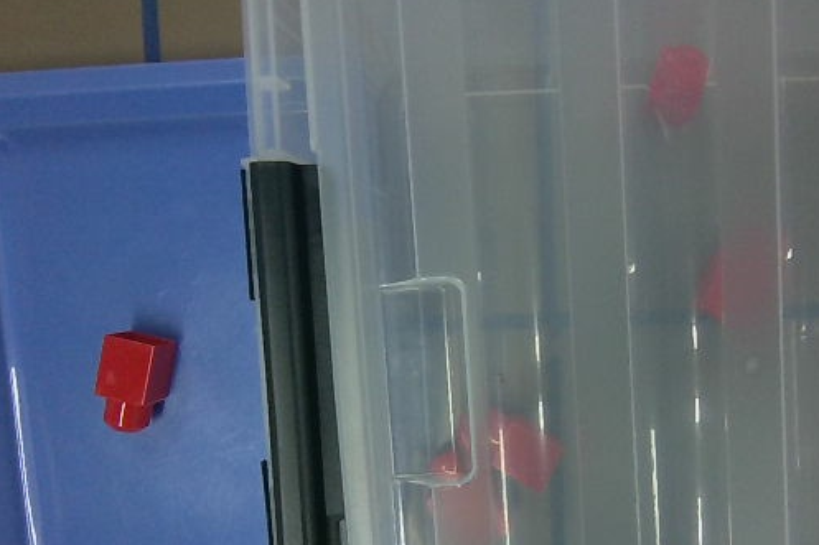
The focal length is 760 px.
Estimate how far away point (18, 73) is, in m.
0.446
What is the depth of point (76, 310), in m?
0.481
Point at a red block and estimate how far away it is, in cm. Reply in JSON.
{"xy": [134, 376], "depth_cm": 45.5}
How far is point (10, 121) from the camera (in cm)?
46.1
